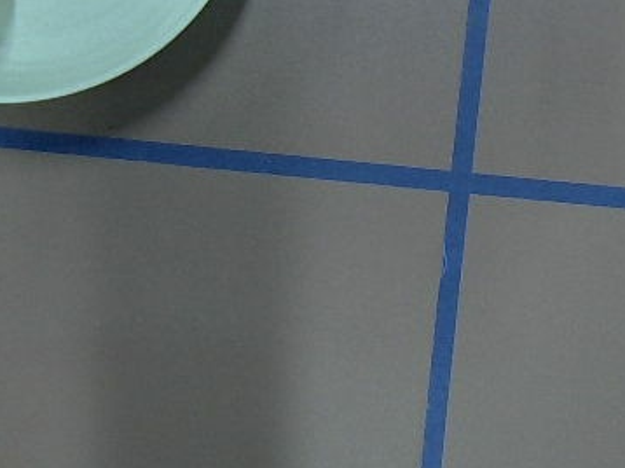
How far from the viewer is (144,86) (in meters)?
0.412

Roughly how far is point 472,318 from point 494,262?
3.1 centimetres

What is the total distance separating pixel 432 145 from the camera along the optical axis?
40.2 centimetres

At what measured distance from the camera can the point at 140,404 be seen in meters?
0.412

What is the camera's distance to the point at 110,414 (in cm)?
41.3

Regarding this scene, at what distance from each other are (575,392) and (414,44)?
7.60 inches

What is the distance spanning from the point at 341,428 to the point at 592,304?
0.142 m

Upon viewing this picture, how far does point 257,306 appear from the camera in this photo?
16.07 inches

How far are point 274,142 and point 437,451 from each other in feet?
0.579

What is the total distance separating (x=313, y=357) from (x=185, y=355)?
64 mm

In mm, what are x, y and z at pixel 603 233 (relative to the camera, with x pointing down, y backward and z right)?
(-1, -396, 146)

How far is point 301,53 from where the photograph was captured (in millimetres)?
407

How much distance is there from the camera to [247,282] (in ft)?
1.341

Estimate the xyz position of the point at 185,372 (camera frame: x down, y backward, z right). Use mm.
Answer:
(70, -411, -64)

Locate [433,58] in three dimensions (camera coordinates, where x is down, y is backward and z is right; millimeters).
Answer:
(-87, -402, 61)

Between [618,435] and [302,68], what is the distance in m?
0.245

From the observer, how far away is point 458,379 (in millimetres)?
401

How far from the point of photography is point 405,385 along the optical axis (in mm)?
403
